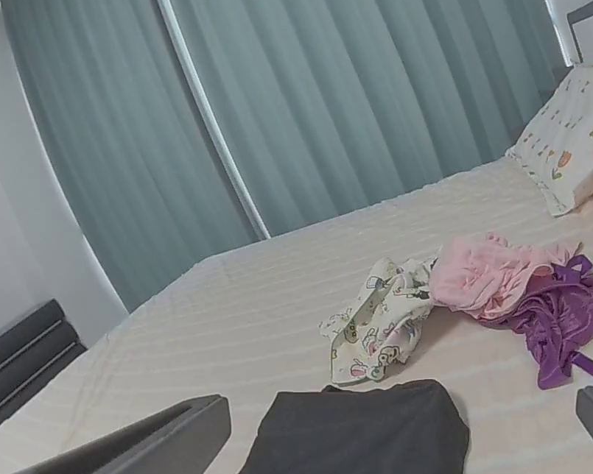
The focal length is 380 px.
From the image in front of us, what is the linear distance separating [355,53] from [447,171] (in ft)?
2.403

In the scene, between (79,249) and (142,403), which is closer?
(142,403)

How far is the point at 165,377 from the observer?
3.086 feet

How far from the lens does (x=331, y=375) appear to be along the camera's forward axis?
619 mm

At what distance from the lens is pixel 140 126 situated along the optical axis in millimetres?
2331

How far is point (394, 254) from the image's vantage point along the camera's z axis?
100.0 cm

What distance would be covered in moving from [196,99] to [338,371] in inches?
74.54

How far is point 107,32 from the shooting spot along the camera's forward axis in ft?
7.142

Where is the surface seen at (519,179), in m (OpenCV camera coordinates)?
(0.684, -0.174, 1.037)

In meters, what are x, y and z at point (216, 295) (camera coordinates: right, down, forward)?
(-0.288, 0.209, 1.395)

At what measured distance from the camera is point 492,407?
409mm

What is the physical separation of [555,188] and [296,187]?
1.466 m

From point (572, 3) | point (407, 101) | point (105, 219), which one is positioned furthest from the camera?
point (105, 219)

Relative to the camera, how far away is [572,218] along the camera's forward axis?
681 mm

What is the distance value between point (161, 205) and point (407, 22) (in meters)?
1.842

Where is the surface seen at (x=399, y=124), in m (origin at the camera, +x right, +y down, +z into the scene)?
(0.486, -0.544, 1.749)

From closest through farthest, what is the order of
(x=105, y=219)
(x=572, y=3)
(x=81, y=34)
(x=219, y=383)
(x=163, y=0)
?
(x=219, y=383) < (x=572, y=3) < (x=163, y=0) < (x=81, y=34) < (x=105, y=219)

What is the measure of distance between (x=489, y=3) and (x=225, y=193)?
5.675 ft

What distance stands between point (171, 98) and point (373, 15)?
1.242 metres

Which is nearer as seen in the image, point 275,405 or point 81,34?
point 275,405

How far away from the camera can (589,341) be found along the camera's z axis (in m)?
0.398

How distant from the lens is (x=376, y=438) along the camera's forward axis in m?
0.434

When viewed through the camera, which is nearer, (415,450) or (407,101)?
(415,450)
